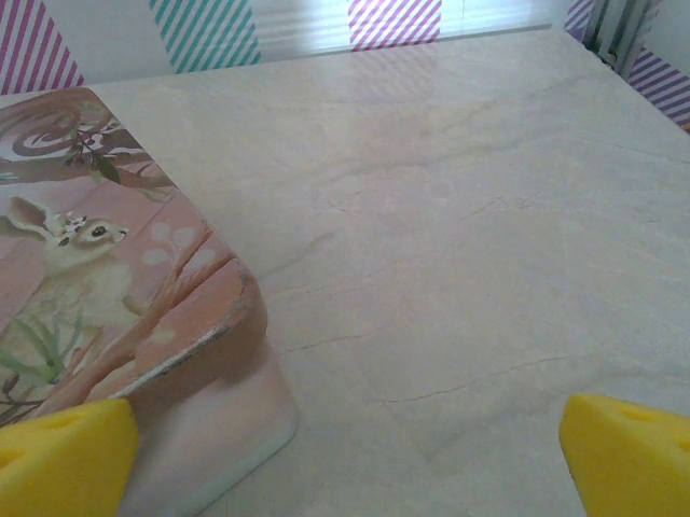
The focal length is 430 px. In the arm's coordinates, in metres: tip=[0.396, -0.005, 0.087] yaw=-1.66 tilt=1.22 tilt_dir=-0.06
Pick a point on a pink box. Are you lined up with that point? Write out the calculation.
Pink box: at (109, 280)
Spot straight below the gripper: (361, 510)
Offset right in the picture: about -0.063 m
Offset up in the picture: about 0.035 m
Picture right, in the arm's axes = (cos(yaw), sin(yaw)) = (cos(-1.66), sin(-1.66)) = (-0.089, -0.996)
Picture up, in the arm's axes = (-sin(yaw), cos(yaw)) = (0.996, -0.089)
Move = offset right * picture right + offset up * picture up = -0.063 * (-0.089, -0.996) + 0.035 * (0.996, -0.089) = (0.040, 0.060) m
Target = tip + move = (0.396, -0.005) + (0.040, 0.060) = (0.436, 0.055) m
Length of the move = sqrt(0.040^2 + 0.060^2) = 0.072 m
Lined up (within 0.02 m)? 0.072 >= 0.02, so no
